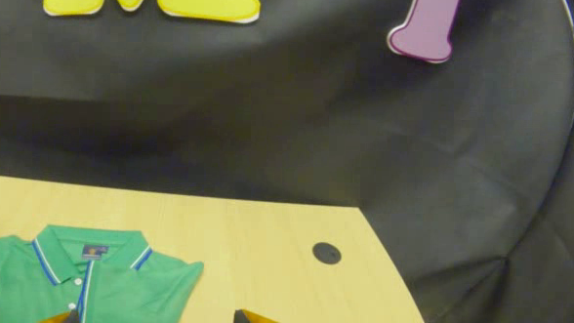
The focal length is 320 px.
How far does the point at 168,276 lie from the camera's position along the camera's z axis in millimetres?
357

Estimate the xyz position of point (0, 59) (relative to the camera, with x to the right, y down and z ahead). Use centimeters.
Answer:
(-46.6, -22.8, 34.7)

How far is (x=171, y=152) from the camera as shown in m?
0.533

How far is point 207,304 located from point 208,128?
0.323 metres

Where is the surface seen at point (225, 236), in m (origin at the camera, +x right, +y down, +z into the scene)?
(-0.094, 0.134, 0.476)

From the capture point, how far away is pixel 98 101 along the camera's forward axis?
0.446m

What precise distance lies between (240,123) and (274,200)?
199 millimetres

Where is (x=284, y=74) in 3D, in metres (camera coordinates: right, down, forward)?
(0.004, -0.156, 0.491)

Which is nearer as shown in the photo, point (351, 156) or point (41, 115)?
point (41, 115)

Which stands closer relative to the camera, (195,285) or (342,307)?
(195,285)

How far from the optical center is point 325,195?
645 millimetres

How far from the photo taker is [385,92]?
0.538m

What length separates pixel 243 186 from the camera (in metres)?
0.601

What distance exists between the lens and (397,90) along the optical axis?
538 mm

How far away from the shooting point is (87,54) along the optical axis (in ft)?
1.310

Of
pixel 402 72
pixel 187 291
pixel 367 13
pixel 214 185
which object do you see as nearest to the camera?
pixel 187 291

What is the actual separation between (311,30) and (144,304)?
0.490 meters

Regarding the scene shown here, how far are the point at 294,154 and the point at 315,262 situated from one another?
0.714 ft

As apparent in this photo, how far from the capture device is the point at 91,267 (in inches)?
12.33

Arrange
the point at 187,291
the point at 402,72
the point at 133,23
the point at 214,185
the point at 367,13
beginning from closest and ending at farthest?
1. the point at 187,291
2. the point at 133,23
3. the point at 367,13
4. the point at 402,72
5. the point at 214,185

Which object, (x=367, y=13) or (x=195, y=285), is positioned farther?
(x=367, y=13)

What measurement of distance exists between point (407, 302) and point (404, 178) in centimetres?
28.0

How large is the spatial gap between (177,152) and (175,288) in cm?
28.5
